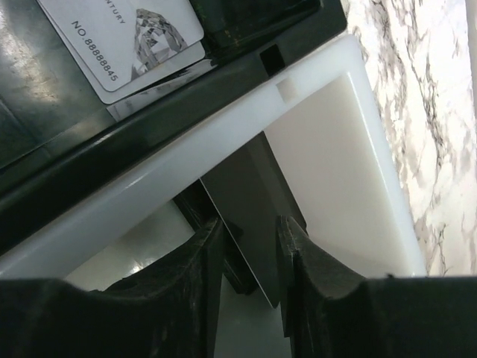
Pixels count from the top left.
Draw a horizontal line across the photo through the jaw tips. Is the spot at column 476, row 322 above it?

No.

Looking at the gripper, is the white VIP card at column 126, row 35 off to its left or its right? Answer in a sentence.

The side of the gripper that the white VIP card at column 126, row 35 is on is the left.

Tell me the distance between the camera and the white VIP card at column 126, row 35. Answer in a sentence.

The white VIP card at column 126, row 35 is at a depth of 0.134 m.

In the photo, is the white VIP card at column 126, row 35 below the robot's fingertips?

No.

